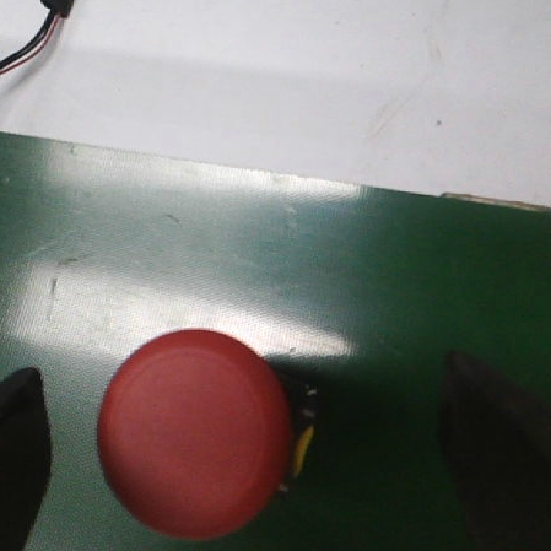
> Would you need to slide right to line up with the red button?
no
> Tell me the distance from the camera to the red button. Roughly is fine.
11 cm
